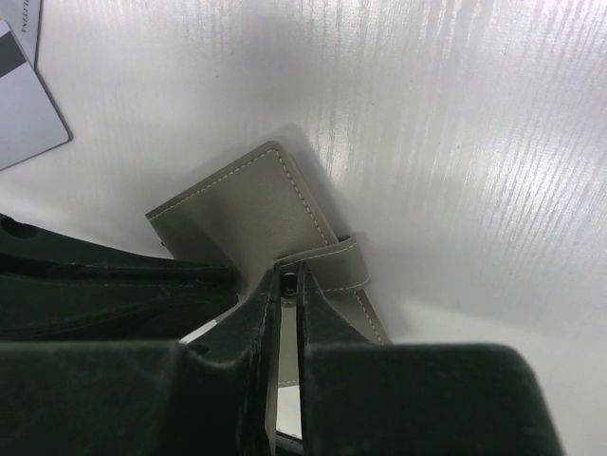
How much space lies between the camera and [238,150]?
151 mm

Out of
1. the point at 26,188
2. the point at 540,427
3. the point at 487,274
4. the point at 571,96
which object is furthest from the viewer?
the point at 26,188

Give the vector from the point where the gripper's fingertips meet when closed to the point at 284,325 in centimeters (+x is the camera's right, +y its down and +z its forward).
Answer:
(-0.3, 2.1, 0.9)

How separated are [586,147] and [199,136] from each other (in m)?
0.137

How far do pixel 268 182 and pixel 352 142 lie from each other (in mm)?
34

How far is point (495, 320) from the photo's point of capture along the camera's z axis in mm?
147

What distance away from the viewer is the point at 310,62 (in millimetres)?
128

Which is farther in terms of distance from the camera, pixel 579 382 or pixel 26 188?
pixel 26 188

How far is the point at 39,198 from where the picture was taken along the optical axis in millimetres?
201

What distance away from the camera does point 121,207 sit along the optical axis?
0.185m

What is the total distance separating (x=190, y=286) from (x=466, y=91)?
118mm

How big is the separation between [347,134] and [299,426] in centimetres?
17.0

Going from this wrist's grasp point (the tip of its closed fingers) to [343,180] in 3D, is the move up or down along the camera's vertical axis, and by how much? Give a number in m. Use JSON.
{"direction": "up", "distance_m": 0.039}

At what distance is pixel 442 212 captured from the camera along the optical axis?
135mm

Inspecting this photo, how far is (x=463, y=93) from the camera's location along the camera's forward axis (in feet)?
0.385

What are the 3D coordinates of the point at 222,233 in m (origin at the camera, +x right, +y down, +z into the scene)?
(-0.034, 0.001, 0.152)

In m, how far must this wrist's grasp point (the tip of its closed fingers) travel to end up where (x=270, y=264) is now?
0.011

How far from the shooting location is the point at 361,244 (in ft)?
0.496

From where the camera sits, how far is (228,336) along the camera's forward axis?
8.3cm

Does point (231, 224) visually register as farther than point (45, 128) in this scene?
No

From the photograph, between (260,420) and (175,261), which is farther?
(175,261)

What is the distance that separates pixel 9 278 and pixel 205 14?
0.105 metres

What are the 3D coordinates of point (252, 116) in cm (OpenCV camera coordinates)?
(-2.1, -4.4, 14.3)

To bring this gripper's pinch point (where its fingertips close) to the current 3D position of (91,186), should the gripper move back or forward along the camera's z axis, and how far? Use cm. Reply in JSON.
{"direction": "forward", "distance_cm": 3.6}

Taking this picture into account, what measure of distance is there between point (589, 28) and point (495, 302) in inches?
3.68

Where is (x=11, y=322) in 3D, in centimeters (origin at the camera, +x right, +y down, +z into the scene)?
(-7.2, 2.3, 9.0)

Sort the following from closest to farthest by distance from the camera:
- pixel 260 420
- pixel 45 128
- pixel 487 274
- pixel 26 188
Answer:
pixel 260 420
pixel 487 274
pixel 45 128
pixel 26 188
